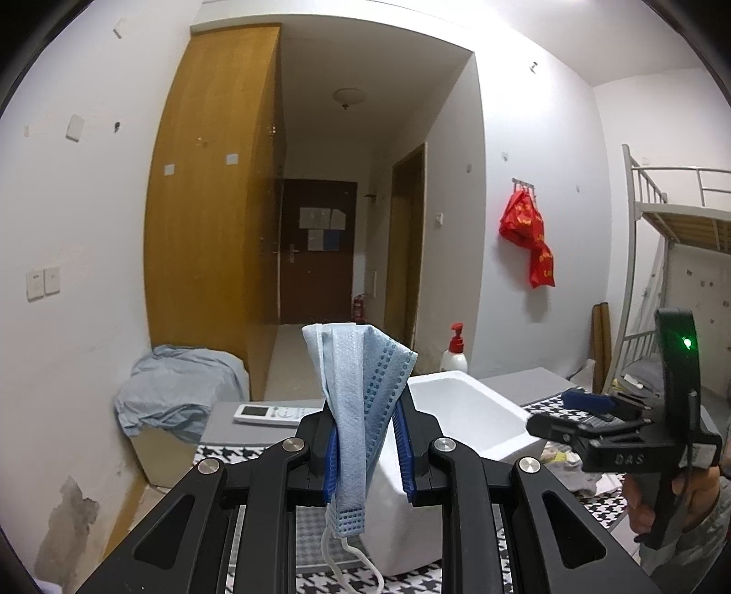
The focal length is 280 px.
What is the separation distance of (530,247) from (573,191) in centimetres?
79.7

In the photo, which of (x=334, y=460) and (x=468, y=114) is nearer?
(x=334, y=460)

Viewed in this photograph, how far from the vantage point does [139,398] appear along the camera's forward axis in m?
0.832

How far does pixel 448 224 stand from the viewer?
1809 mm

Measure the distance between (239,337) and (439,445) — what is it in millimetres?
1452

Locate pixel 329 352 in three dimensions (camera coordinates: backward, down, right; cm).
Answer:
(-9.7, 1.2, -1.3)

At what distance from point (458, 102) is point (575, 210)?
118.3cm

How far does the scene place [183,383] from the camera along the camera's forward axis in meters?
1.000

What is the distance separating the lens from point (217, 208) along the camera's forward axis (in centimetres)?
116.7

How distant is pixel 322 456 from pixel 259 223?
6.312 feet

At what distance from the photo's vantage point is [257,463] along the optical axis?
0.212 ft

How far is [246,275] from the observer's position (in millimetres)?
1390

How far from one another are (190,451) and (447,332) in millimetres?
1665

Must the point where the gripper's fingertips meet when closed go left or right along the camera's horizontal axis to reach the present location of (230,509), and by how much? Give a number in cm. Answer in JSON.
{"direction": "left", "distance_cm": 3.8}

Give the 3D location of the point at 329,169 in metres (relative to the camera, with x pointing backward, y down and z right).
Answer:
(-3.567, -2.106, -0.539)

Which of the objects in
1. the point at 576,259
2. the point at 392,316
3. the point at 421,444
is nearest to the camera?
the point at 421,444

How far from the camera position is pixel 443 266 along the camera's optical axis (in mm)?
1912

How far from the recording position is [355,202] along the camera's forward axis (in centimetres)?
376.8

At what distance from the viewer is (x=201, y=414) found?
0.889 m

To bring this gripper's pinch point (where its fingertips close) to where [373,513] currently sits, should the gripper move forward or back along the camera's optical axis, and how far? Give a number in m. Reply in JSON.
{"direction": "forward", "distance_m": 0.087}

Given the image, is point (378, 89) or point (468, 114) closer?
point (468, 114)

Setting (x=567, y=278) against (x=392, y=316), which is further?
(x=392, y=316)

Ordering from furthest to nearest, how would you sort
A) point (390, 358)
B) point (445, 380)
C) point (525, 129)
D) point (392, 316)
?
1. point (392, 316)
2. point (525, 129)
3. point (445, 380)
4. point (390, 358)

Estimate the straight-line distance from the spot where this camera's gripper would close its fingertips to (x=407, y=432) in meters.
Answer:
0.048

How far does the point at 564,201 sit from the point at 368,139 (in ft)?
8.690

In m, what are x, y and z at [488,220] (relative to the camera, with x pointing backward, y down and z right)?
(-1.418, -0.553, 0.680)

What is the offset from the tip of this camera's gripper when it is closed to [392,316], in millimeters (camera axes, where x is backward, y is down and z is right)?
(-2973, -47, 271)
